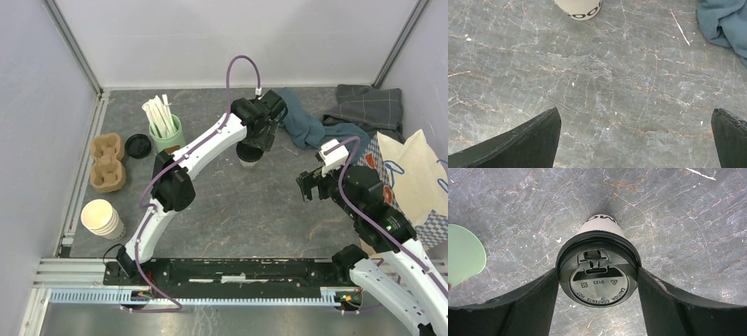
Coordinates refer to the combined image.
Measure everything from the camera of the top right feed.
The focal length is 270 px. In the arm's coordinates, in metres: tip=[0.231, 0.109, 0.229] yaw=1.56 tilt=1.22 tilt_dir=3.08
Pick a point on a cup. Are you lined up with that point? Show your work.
Cup: pixel (578, 0)
Going straight down, the gripper lands at: (616, 151)
Gap right in the image ~ -0.055 m
Gap up in the image ~ 0.166 m
Image right, in the arm's axes = (cos(yaw), sin(yaw)) = (cos(1.56), sin(1.56)) = (0.011, 1.000)
Image up, in the arm's axes = (-sin(yaw), cos(yaw)) = (-1.000, 0.011)
Move = gap right * image right + gap up * image up = -0.055 * (0.011, 1.000) + 0.166 * (-1.000, 0.011) = (-0.167, -0.053) m
Goal = tip + move = (0.231, 0.109) + (-0.167, -0.053) = (0.064, 0.056) m
Distance to move = sqrt((-0.167)**2 + (-0.053)**2) = 0.175 m
Lined up (within 0.02 m)? 0.175 >= 0.02, so no
